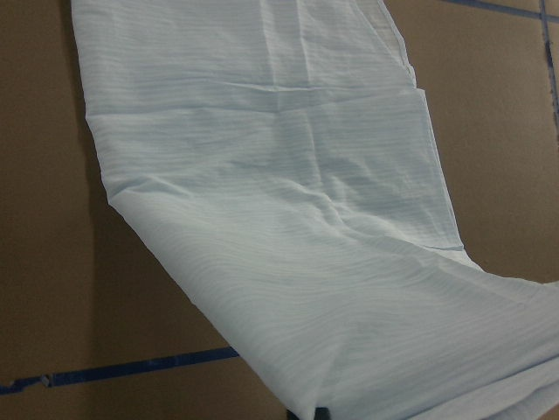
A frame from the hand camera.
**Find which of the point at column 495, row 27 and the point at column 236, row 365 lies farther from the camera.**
My answer is the point at column 495, row 27.

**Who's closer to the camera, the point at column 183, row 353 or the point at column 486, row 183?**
Should be the point at column 183, row 353.

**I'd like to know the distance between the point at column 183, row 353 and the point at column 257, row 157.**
About 18.9 centimetres, straight-line.

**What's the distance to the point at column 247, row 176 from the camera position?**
Estimated at 38.4 centimetres.

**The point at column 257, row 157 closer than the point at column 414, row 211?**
Yes

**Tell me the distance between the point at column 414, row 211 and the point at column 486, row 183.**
About 12.8 centimetres apart.

